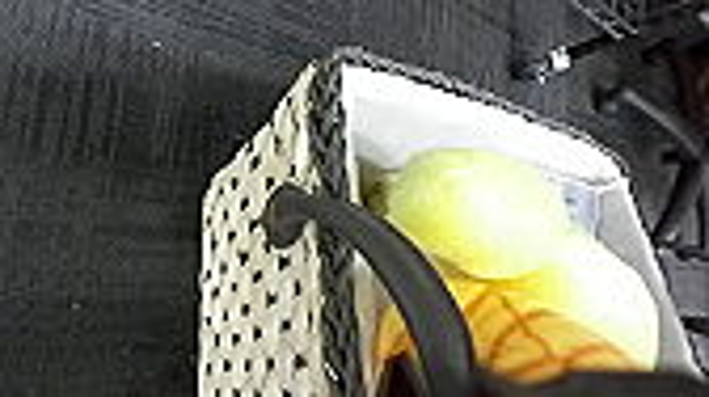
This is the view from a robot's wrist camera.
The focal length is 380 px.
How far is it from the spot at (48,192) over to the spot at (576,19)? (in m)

~1.201 metres.

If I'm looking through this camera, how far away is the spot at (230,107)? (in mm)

~471 millimetres.

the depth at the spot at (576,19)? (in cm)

~99.9 centimetres.

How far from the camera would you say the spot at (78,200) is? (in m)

~0.380 metres.

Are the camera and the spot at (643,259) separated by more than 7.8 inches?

Yes.

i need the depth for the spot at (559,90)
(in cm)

~91.3 centimetres.

